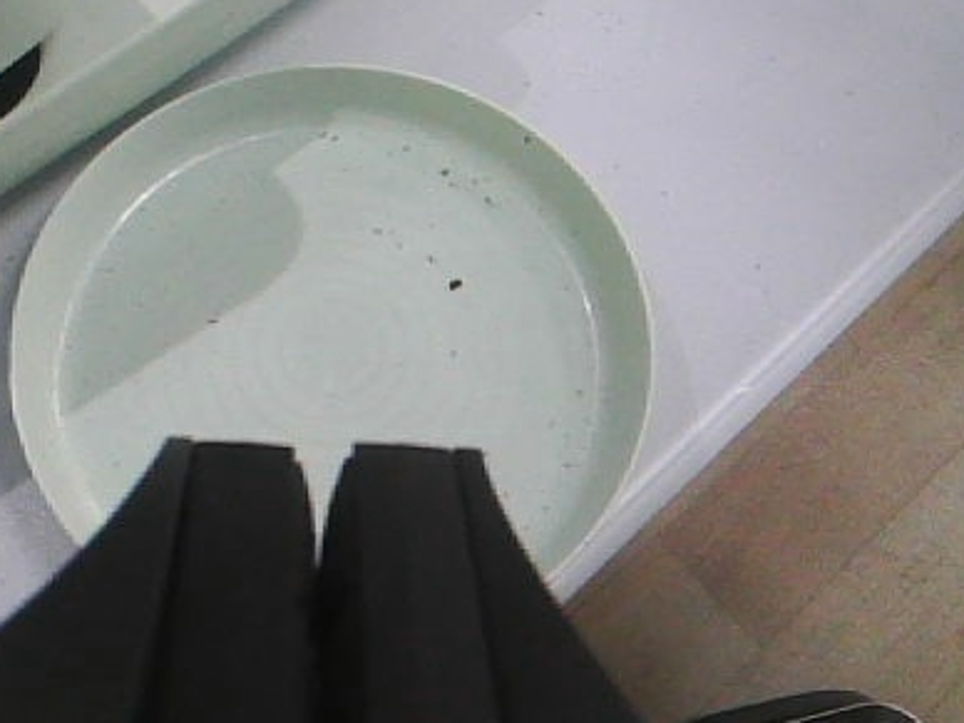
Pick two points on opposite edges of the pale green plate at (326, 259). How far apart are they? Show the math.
Physical size ≈ 18.5 cm
Edges: (20, 291), (650, 334)
Size in pixels = √((650 - 20)² + (334 - 291)²) = 631 px
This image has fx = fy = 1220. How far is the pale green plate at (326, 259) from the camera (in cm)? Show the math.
Depth = focal length · physical size / size in pixels = 1220 · 18.5 / 631 = 35.8 cm
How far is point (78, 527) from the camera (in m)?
0.328
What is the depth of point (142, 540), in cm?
9.4
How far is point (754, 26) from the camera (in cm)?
42.8
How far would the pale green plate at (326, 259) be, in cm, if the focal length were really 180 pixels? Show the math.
Depth = focal length · physical size / size in pixels = 180 · 18.5 / 631 = 5.3 cm
